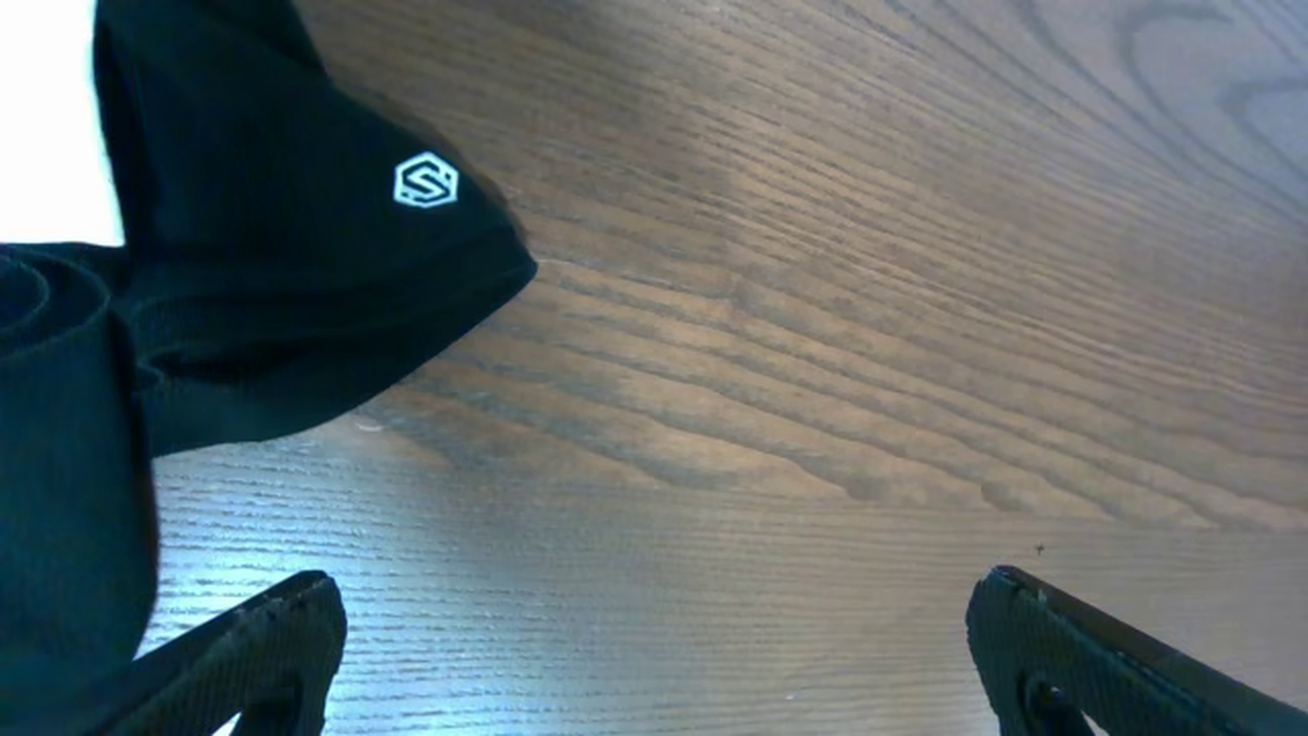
<question>For this image, determine the depth of the black garment. Use centimetres. A rough figure will do. Leave out the unit.</question>
<answer>17</answer>
<question>Can you tell whether the small white logo is broader than 3cm?</question>
<answer>no</answer>
<question>Please compute the straight-line distance between the black garment near [289, 287] and the small white logo near [424, 174]. Use centimetres. A rough figure will do. Leave out the unit.</question>
<answer>5</answer>
